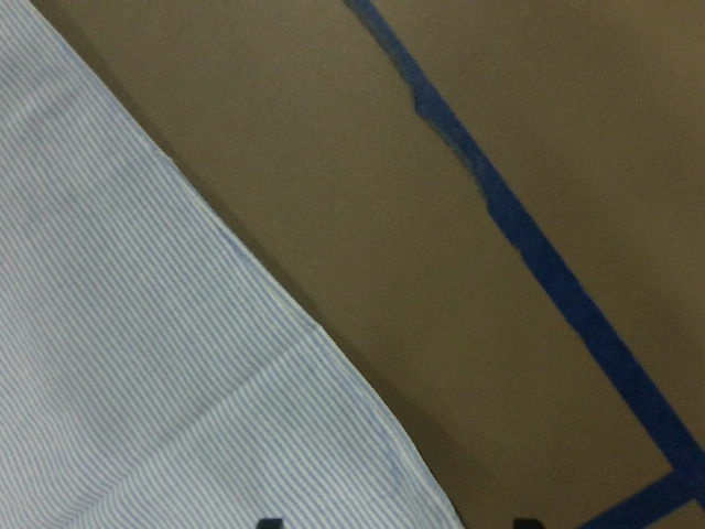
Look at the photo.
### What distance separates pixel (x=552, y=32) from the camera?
around 15.9 centimeters

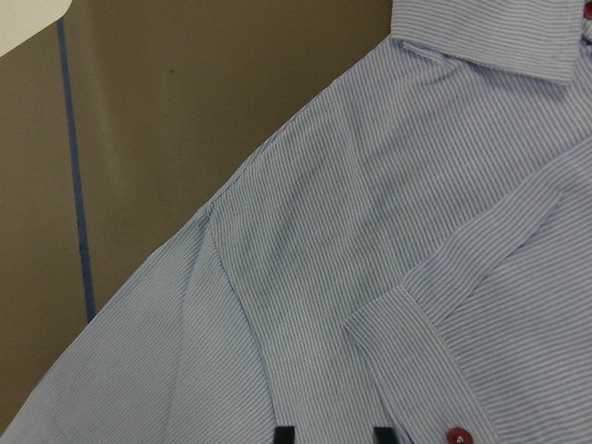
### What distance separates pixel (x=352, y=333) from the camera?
around 26.0 centimeters

